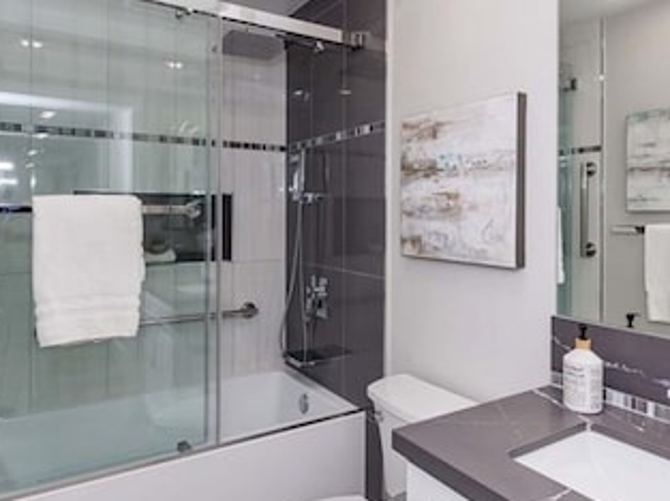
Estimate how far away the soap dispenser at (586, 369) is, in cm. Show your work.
Edges: (583, 325), (582, 414)
True size ≈ 21.0 cm
Size in pixels = √((583 - 582)² + (414 - 325)²) = 89 px
Focal length ≈ 530 px
Depth = focal length × true size / size in pixels = 530 × 21.0 / 89 = 125.1 cm
